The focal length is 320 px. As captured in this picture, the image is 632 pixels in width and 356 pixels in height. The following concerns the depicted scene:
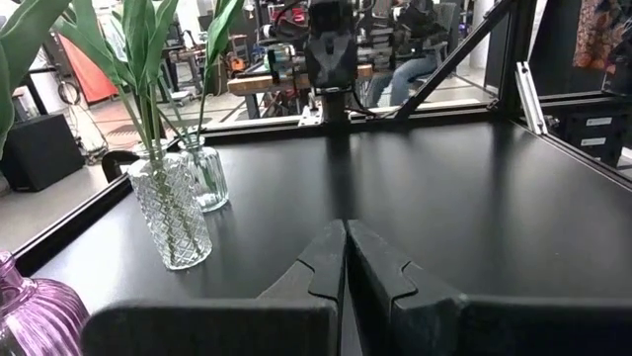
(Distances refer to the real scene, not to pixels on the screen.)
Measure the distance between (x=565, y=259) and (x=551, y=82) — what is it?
10.921 ft

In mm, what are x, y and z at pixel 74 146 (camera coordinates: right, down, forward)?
(-2481, -347, 3224)

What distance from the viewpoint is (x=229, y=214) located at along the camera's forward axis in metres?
0.43

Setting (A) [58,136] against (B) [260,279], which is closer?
(B) [260,279]

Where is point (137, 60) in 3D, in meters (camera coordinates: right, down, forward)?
(-0.151, -0.100, 0.266)

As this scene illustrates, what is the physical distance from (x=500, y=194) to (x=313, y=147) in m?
0.33

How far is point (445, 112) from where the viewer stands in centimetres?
68.2

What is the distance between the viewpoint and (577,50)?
2435 millimetres

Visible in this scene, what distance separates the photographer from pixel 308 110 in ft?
2.62

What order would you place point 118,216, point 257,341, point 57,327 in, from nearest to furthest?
1. point 257,341
2. point 57,327
3. point 118,216

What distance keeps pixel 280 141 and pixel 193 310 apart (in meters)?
0.65

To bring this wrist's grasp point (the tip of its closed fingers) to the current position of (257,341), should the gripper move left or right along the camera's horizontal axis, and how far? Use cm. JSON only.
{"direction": "left", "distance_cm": 1.7}

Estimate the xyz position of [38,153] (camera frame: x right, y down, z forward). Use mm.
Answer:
(-2538, -246, 2865)

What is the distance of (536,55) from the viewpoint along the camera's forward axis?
2981 millimetres

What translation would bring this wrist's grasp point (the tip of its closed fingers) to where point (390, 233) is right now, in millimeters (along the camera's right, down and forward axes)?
(70, 40, 245)

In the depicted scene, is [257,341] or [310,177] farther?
[310,177]

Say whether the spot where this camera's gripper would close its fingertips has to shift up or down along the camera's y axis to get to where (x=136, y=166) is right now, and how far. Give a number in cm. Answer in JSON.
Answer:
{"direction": "up", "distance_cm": 3.2}

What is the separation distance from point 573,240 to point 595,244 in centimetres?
1.7

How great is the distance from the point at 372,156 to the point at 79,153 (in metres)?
3.74

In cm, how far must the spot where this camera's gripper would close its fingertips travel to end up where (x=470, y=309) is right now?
7.3

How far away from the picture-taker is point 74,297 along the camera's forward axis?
7.46 inches

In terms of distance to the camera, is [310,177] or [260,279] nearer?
[260,279]

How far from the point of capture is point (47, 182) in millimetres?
2930

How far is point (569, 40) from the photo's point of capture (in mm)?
2616

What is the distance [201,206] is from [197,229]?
119 millimetres

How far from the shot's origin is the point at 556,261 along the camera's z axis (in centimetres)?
29.1

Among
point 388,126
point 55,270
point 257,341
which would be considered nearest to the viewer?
point 257,341
